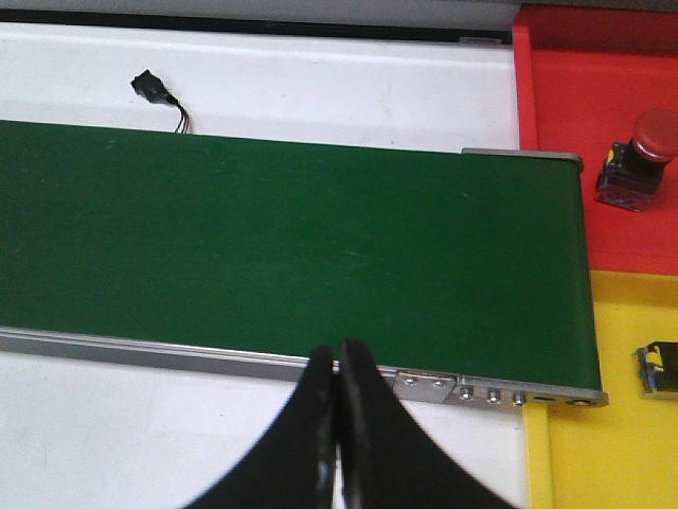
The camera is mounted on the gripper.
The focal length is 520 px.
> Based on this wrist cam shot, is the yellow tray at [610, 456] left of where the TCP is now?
no
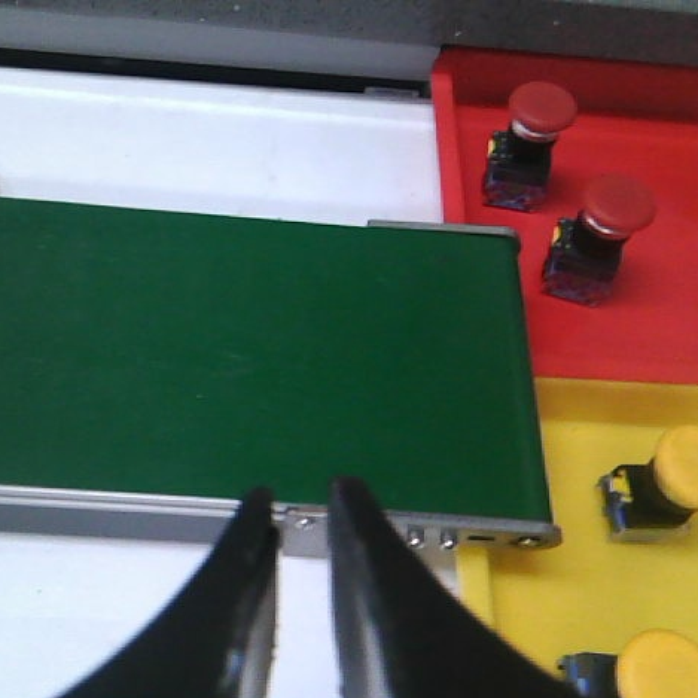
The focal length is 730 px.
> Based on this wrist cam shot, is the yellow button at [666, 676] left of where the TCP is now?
no
